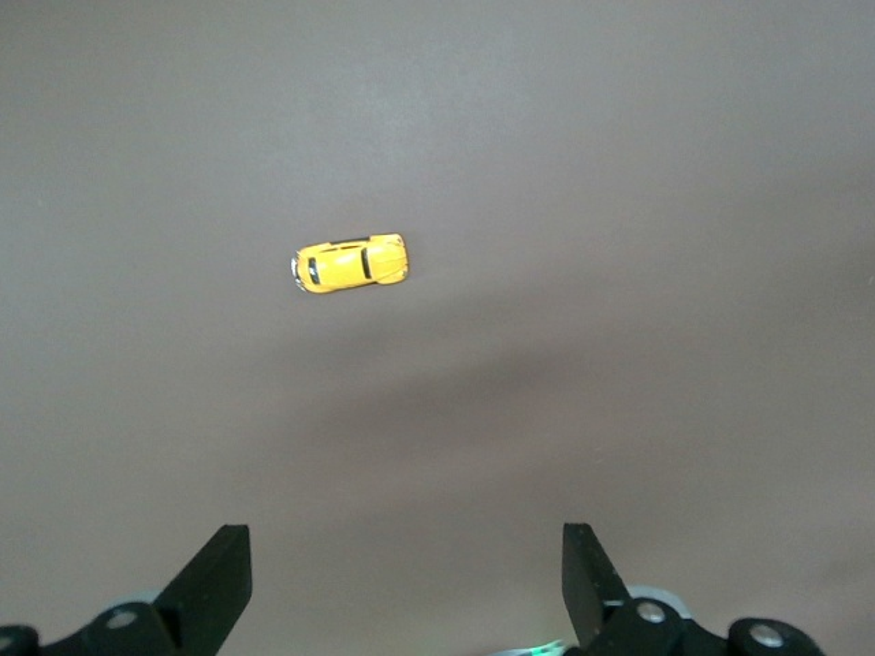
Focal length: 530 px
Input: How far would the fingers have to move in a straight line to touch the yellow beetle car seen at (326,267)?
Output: 0.378 m
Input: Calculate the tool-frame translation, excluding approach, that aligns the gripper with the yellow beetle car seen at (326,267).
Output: left 0.101 m and up 0.096 m
